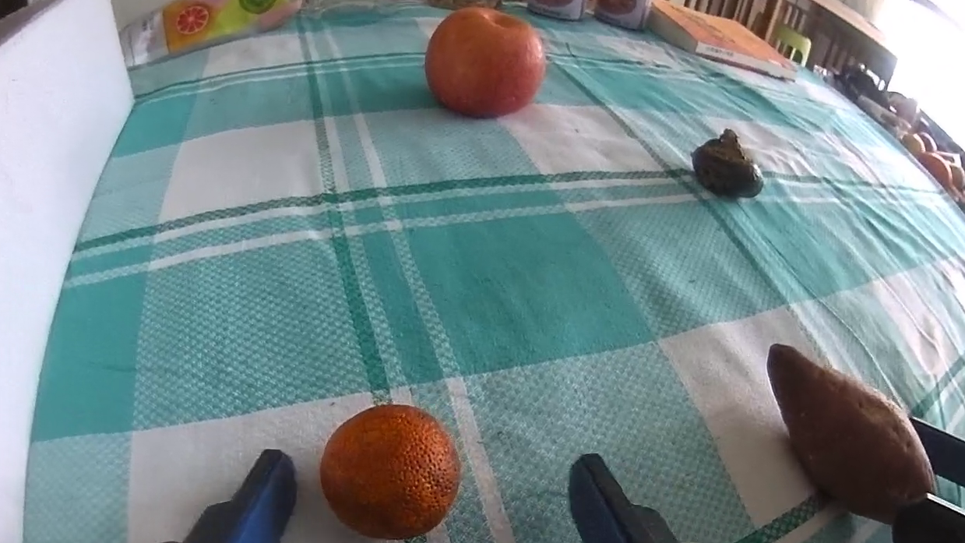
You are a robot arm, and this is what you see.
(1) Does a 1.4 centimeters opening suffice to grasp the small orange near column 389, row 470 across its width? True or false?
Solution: False.
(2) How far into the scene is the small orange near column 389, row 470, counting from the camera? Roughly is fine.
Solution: Close to 10 centimeters.
